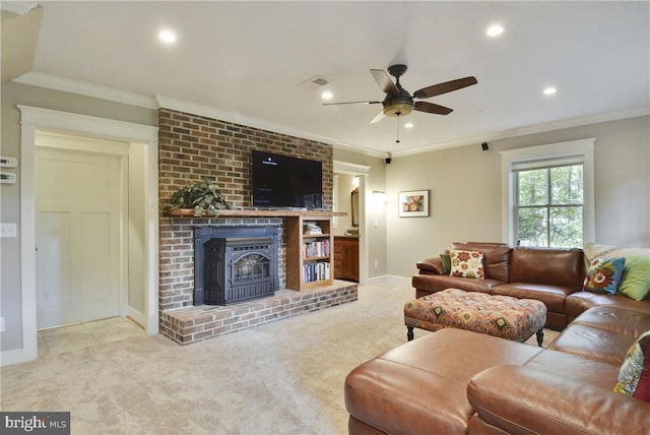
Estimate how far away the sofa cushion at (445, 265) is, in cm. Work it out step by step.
Endpoints: (444, 253), (448, 274)
Actual size ≈ 28.5 cm
Apparent size = √((448 - 444)² + (274 - 253)²) = 21 px
Focal length ≈ 340 px
Depth = focal length · actual size / apparent size = 340 · 28.5 / 21 = 461.4 cm
